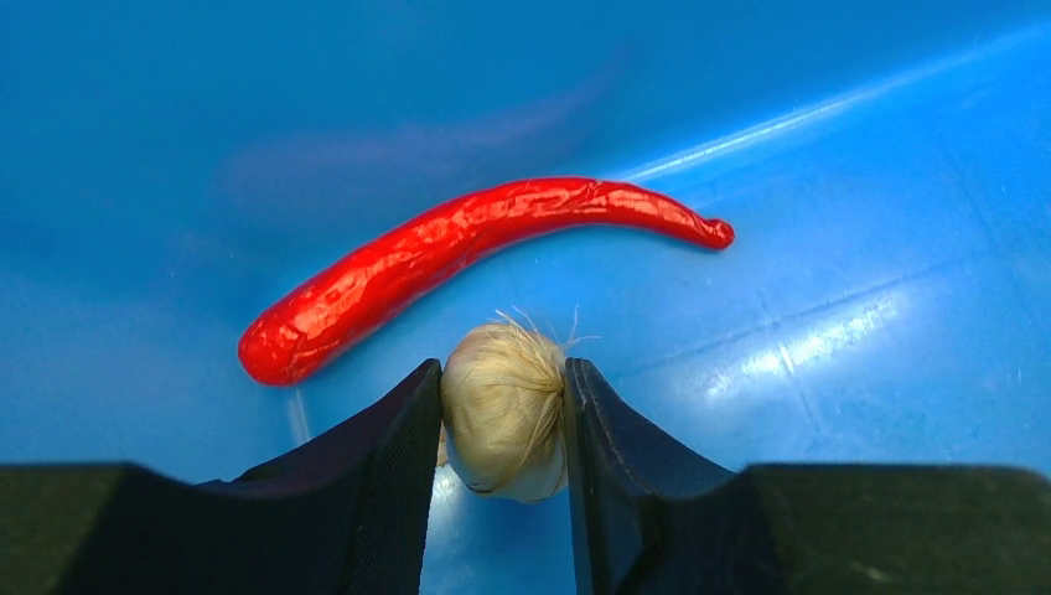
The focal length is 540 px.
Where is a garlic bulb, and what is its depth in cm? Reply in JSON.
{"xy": [505, 366], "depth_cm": 13.5}
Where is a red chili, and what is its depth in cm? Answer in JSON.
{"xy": [381, 278], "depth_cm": 16.3}
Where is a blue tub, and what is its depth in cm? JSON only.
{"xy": [231, 133], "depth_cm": 12.1}
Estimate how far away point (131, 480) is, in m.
0.034
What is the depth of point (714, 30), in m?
0.137
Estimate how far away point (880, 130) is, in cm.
17.9
